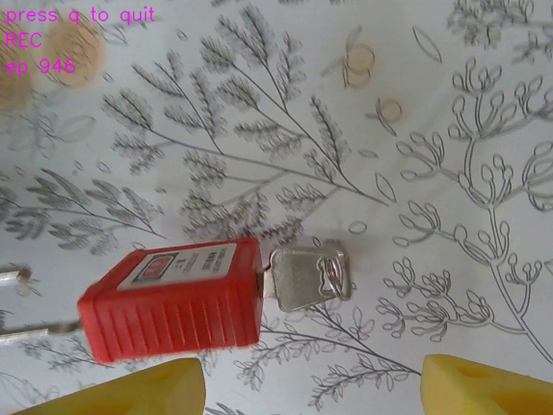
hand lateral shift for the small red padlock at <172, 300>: Left 1.4 inches
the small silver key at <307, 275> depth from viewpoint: 5.7 inches
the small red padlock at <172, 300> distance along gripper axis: 0.5 inches
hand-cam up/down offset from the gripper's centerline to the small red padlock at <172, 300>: Up 0.6 inches
